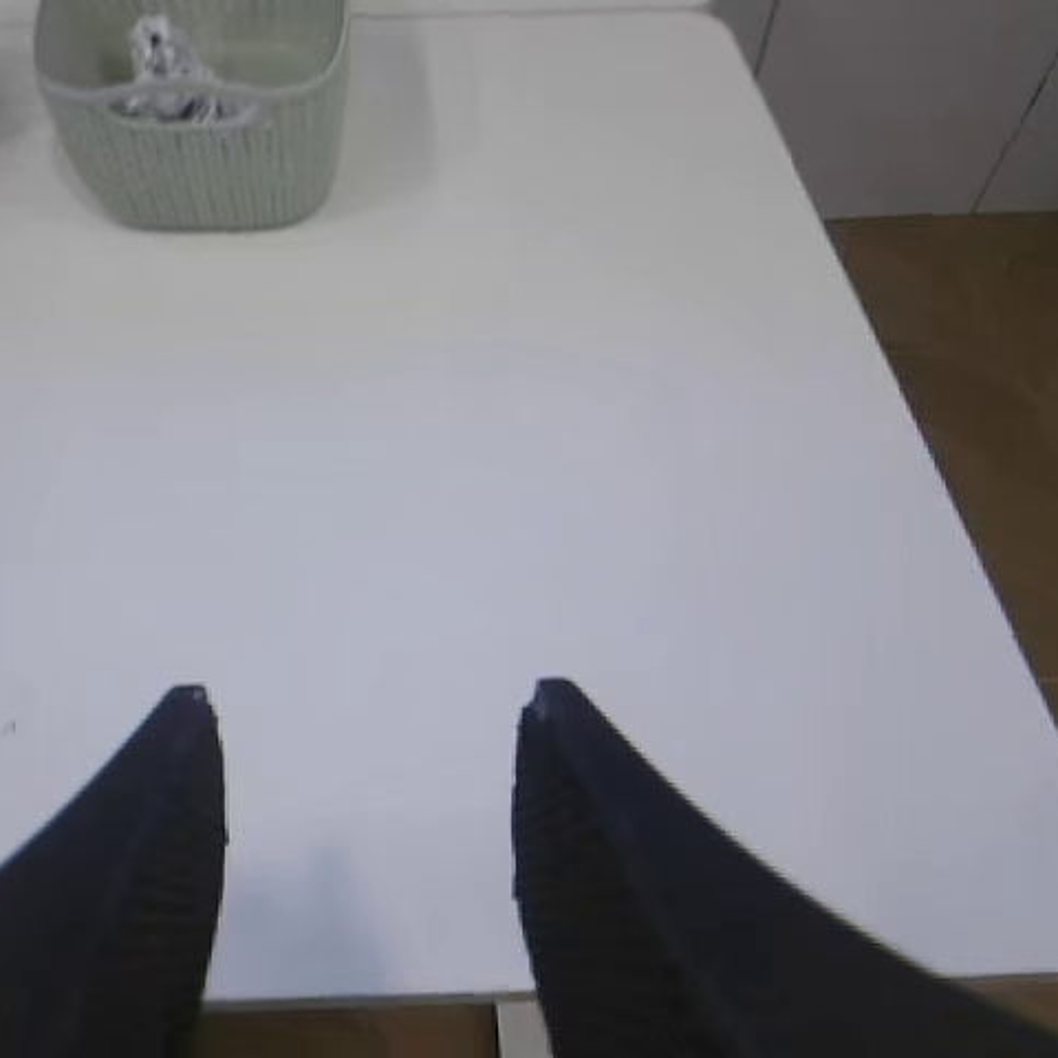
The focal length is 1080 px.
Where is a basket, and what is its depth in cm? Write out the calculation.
Position in the image: (252, 166)
Edge pixels: (54, 114), (340, 114)
Size in pixels = 340 − 54 = 286 px
Real size ≈ 13.6 cm
Distance from the camera = focal length × real size ÷ size in pixels = 1080 × 13.6 ÷ 286 = 51.4 cm
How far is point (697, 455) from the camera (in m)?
0.484
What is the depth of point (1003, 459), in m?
1.348
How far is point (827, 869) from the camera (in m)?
0.374
